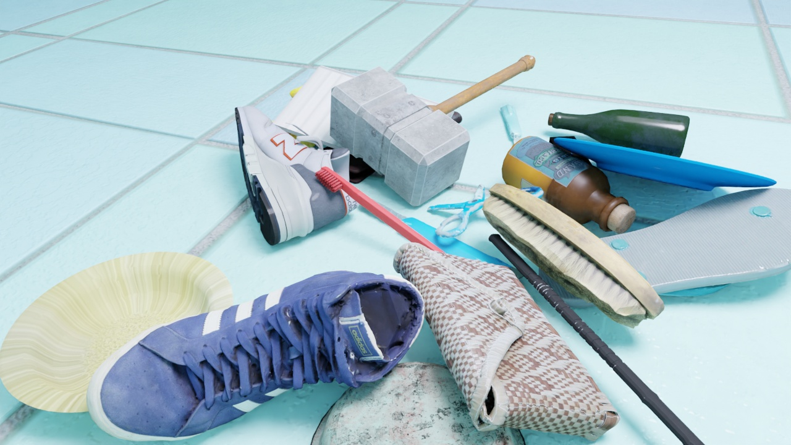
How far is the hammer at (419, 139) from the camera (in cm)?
74.3
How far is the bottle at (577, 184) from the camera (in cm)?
62.5
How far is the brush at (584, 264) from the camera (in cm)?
51.3
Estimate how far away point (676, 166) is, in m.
0.611
